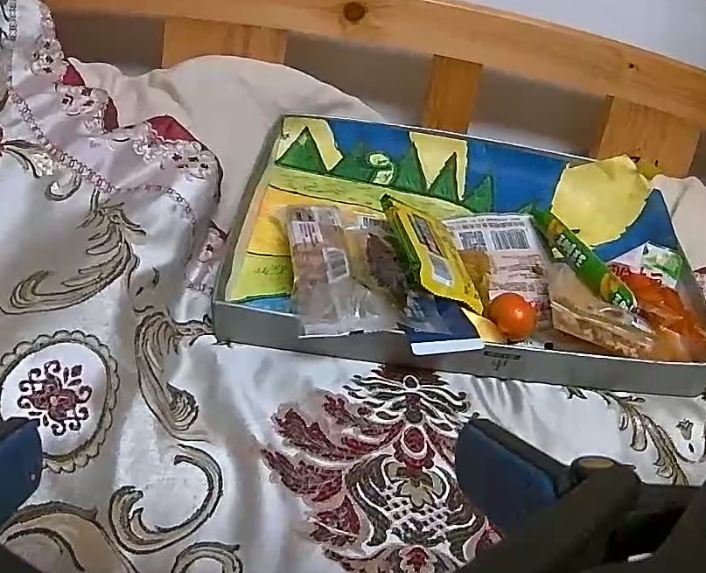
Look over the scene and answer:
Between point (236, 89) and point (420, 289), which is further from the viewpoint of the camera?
point (236, 89)

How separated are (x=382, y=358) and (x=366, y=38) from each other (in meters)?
0.326

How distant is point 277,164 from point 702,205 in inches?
16.58

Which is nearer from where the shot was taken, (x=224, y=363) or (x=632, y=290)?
(x=224, y=363)

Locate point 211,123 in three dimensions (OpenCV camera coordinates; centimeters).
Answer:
(-11.8, -13.8, 52.9)

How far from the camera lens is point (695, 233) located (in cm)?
55.3

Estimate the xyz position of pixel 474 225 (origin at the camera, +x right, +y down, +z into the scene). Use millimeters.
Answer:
(99, -49, 520)

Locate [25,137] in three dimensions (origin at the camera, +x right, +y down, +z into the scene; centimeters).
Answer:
(-24.4, -11.3, 43.5)

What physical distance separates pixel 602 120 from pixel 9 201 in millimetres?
564

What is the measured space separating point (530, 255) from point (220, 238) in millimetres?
243

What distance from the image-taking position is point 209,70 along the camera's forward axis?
560 mm

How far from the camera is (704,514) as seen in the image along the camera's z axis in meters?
0.080

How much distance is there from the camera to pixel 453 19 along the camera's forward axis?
574 millimetres

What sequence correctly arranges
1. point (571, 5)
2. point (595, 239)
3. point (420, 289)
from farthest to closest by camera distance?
point (571, 5) > point (595, 239) > point (420, 289)

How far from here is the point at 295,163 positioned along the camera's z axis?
572mm

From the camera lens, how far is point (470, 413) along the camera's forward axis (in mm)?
386

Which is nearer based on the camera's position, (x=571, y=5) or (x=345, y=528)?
(x=345, y=528)

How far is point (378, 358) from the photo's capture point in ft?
1.349

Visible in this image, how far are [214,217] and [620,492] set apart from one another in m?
0.423

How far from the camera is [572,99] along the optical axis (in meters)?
0.628

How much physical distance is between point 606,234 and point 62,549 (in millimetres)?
500

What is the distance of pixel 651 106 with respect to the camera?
611 millimetres

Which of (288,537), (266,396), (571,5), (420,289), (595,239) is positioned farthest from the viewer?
(571,5)
